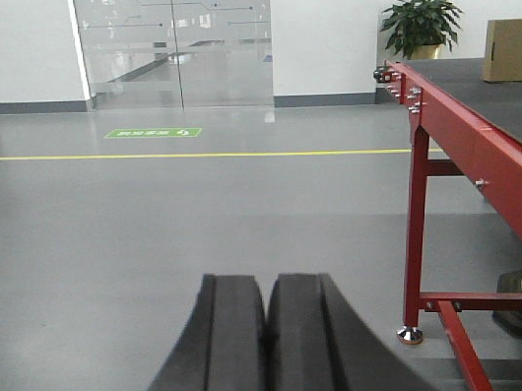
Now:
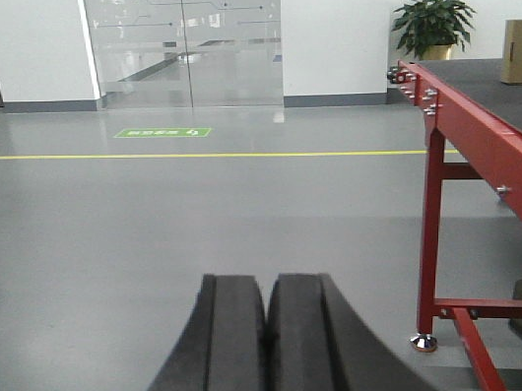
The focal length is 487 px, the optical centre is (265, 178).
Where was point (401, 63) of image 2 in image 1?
[387, 63]
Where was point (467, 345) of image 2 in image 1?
[451, 337]
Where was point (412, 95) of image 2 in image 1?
[397, 93]
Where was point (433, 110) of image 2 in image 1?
[418, 108]
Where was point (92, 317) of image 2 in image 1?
[84, 315]
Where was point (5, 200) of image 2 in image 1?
out of view
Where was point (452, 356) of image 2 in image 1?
[437, 347]
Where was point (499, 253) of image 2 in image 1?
[485, 248]
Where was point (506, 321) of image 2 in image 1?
[490, 313]
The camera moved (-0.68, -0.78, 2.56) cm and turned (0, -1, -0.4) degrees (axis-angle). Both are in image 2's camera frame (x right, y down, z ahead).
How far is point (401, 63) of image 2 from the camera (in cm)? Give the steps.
Match in image 1: (387, 63)
Lens distortion: small
With the camera's turn undone = (387, 63) rotated by (0, 1, 0.4) degrees = (397, 63)
Disparity in x = 397 - 401 = -4 px, too small to triangulate
Depth ≈ 165.2 cm
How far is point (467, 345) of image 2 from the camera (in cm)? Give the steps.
Match in image 1: (451, 337)
Lens distortion: small
With the camera's turn undone = (451, 337) rotated by (0, 1, 0.4) degrees = (460, 339)
Disparity in x = 460 - 467 = -7 px, too small to triangulate
Depth ≈ 125.6 cm
